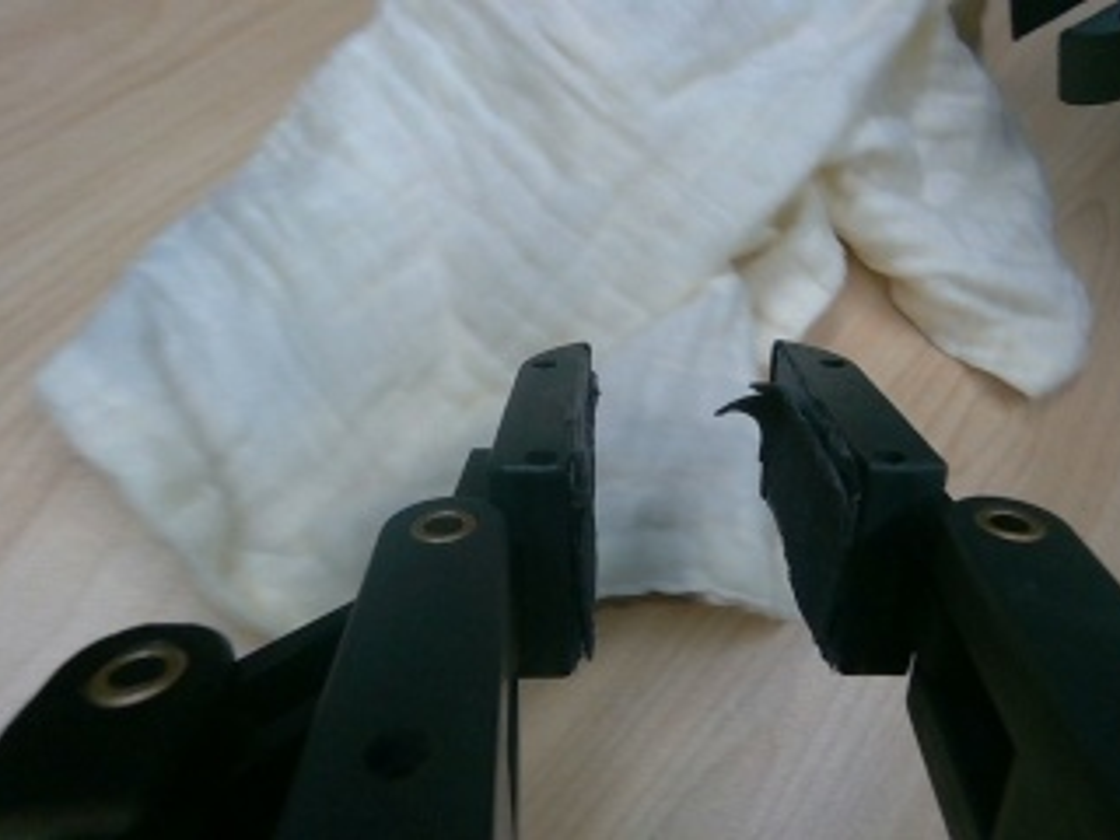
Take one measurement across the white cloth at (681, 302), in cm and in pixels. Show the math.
Physical size ≈ 23.8 cm
Edge pixels: (90, 326), (1080, 286)
Size in the image = √((1080 − 90)² + (326 − 286)²) = 991 px
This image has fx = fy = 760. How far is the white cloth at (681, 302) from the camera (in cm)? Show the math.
Distance from the camera = focal length × physical size / size in the image = 760 × 23.8 / 991 = 18.3 cm
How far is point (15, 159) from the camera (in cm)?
17.4
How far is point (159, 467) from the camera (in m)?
0.149
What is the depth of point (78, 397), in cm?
15.1
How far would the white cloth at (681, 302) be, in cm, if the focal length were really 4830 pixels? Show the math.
Distance from the camera = focal length × physical size / size in the image = 4830 × 23.8 / 991 = 116.0 cm
